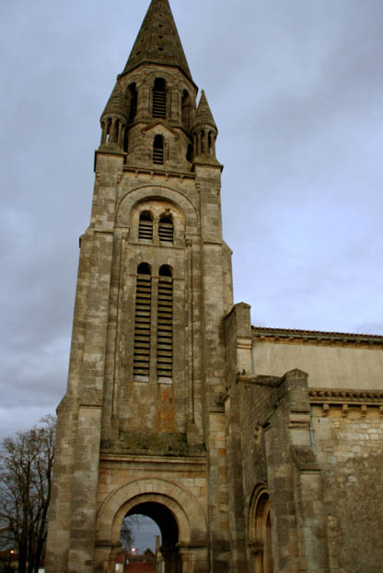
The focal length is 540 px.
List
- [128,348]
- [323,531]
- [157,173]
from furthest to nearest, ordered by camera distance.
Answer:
[157,173] > [128,348] > [323,531]

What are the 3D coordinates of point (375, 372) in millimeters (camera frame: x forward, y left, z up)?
(19660, -6756, -3149)

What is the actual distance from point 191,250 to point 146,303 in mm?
3052

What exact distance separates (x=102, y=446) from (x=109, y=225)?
28.1 ft

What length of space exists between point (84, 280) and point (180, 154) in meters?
8.37

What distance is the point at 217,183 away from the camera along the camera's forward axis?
23.8 m

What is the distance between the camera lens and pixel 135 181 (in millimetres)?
23199

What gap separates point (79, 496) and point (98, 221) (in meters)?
10.3

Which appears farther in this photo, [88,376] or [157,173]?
[157,173]

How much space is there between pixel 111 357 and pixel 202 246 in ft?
19.9

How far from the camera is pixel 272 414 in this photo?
1415cm

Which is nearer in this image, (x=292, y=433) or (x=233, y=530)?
(x=292, y=433)

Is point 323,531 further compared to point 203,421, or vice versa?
point 203,421

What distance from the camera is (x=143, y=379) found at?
19.4m

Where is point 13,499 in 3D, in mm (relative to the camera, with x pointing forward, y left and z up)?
(30599, 10090, -12100)

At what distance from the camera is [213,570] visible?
16.3 meters

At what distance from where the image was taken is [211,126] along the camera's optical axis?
2566 cm

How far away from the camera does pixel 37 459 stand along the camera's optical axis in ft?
101

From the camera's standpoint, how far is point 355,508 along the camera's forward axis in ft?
42.8

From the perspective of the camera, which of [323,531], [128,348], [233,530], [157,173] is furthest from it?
[157,173]

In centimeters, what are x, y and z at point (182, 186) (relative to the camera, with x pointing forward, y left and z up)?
(2368, 38, 441)

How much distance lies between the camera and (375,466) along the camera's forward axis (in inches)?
541

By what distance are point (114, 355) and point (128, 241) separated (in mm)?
5062
